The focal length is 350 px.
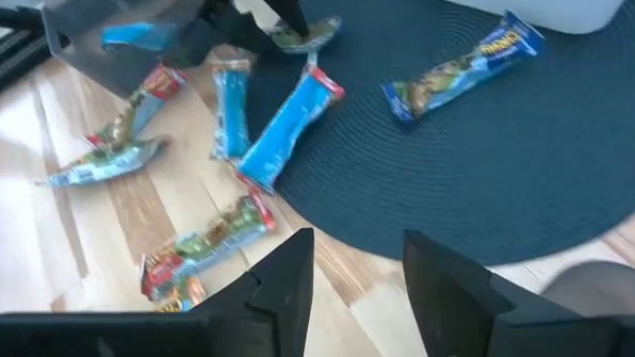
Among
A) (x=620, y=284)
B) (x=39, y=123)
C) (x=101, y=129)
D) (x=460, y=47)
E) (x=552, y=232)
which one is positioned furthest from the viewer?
(x=39, y=123)

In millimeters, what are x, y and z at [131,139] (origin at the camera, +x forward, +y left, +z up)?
(381, 202, 43)

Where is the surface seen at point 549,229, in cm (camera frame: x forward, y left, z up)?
(22.5, -15.5, -3.4)

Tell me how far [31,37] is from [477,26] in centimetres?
61.0

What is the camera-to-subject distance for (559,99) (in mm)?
263

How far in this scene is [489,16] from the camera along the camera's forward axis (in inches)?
12.47

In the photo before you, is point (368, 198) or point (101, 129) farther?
point (101, 129)

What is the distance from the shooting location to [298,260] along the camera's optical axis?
0.080 metres

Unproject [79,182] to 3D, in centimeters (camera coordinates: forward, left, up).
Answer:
(35.2, 24.0, -0.4)

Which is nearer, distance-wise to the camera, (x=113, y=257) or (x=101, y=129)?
(x=113, y=257)

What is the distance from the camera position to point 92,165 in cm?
35.3

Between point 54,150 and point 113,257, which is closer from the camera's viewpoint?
point 113,257

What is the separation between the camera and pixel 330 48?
359 millimetres

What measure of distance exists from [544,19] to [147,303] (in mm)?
410

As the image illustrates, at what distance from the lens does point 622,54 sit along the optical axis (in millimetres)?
264

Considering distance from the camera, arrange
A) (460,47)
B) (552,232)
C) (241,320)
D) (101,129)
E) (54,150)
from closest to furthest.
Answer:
1. (241,320)
2. (552,232)
3. (460,47)
4. (101,129)
5. (54,150)

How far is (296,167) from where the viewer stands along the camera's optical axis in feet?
1.005

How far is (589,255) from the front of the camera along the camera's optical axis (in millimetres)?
214

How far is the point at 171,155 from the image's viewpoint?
360mm

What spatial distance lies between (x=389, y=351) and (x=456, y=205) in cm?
11.2

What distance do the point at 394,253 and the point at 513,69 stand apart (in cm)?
18.5

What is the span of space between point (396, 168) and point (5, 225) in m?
0.424

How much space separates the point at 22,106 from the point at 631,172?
0.677 metres
